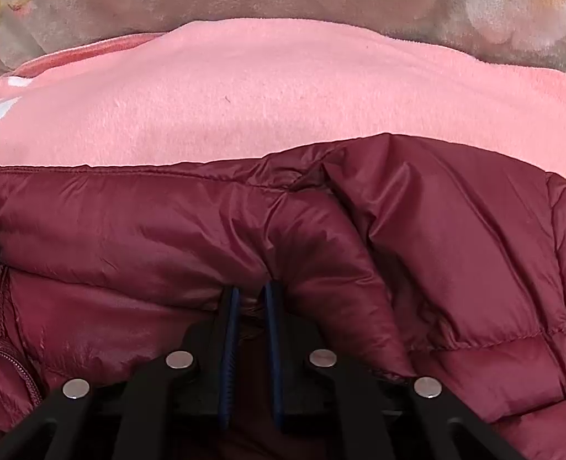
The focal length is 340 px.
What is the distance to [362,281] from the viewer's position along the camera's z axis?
10.1cm

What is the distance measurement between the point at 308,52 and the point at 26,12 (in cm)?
27.1

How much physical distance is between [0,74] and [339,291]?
455mm

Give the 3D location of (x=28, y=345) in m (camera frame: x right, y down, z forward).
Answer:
(-0.106, 0.052, 0.109)

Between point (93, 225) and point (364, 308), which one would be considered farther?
point (93, 225)

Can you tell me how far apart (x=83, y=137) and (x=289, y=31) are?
5.91 inches

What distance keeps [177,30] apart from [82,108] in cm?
10.0

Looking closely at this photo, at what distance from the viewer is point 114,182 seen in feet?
0.416

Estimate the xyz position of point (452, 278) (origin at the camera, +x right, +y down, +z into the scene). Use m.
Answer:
(0.052, 0.015, 0.095)

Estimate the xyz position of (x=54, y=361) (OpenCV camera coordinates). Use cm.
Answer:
(-8.9, 5.5, 10.6)

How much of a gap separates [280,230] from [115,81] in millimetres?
166

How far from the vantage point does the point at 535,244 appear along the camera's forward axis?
0.095m

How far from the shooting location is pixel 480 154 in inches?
4.41

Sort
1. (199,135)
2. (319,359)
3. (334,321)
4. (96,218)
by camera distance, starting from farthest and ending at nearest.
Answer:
(199,135) > (96,218) > (334,321) > (319,359)

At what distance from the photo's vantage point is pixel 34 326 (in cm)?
11.2

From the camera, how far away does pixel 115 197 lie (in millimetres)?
123

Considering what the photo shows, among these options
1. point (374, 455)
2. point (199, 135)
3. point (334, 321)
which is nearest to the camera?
point (374, 455)

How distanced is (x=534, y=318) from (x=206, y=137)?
15.6 cm

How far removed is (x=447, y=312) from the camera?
9.3 cm

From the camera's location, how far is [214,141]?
0.493 ft

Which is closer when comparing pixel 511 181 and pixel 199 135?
pixel 511 181

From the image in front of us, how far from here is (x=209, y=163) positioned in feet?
0.432

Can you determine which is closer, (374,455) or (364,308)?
(374,455)
